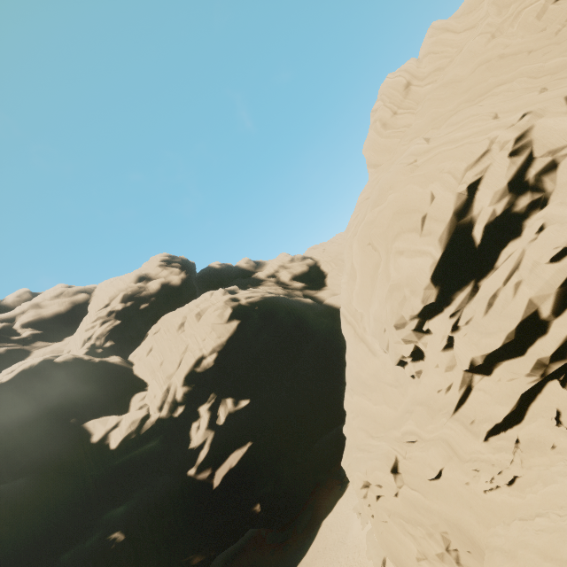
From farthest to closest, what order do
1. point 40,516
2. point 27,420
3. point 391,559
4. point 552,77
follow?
point 27,420
point 40,516
point 391,559
point 552,77

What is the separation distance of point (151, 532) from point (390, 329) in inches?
1516

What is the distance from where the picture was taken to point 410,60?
1104 inches

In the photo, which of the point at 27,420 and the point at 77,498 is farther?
the point at 27,420

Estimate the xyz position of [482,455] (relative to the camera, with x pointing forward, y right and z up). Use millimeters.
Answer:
(15125, 10611, -9193)

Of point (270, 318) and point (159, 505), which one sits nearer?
point (159, 505)

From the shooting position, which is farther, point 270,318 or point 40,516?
point 270,318

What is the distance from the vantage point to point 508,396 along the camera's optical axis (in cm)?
1473

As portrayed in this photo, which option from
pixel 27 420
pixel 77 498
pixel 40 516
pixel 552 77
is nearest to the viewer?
pixel 552 77

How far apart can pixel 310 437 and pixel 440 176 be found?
1711 inches

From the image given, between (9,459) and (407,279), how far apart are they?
58.0 metres

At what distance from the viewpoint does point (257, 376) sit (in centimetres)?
4969

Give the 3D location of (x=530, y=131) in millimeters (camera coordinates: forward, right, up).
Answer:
(13633, 11865, 7306)

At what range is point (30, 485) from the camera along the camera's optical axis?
3744 centimetres

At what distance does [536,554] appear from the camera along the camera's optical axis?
10625 mm

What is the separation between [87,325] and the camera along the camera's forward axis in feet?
201

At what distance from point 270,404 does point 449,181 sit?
4328cm

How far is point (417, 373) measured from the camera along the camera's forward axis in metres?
19.1

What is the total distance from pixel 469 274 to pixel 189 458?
148ft

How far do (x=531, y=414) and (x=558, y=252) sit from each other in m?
8.12

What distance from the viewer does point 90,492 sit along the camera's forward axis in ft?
127

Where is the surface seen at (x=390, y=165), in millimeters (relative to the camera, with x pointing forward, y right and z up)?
(24203, 9114, 10097)

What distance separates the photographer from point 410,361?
19.0 m
